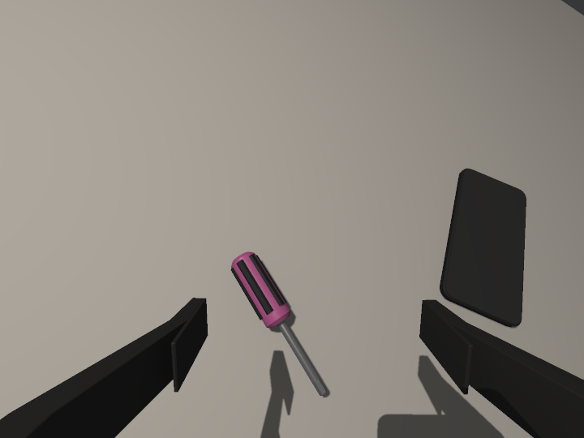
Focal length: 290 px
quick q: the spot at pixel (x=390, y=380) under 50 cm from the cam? Yes.
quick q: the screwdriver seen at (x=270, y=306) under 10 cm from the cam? No.
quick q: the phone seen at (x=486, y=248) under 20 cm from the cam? No.
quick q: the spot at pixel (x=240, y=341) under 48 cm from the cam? Yes.
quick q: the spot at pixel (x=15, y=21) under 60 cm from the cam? Yes.
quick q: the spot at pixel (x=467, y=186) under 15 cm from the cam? No.
